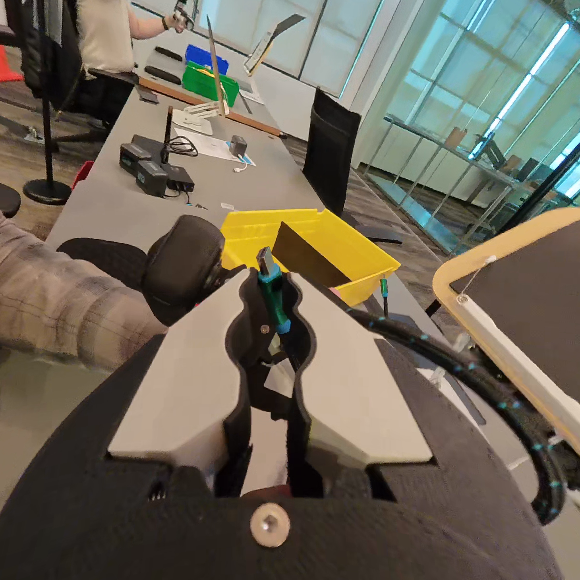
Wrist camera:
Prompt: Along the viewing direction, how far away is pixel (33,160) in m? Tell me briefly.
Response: Roughly 1.9 meters.

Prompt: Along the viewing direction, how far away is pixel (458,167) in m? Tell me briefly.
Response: Roughly 5.3 meters.

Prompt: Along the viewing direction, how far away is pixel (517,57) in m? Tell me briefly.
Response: Roughly 5.2 meters.

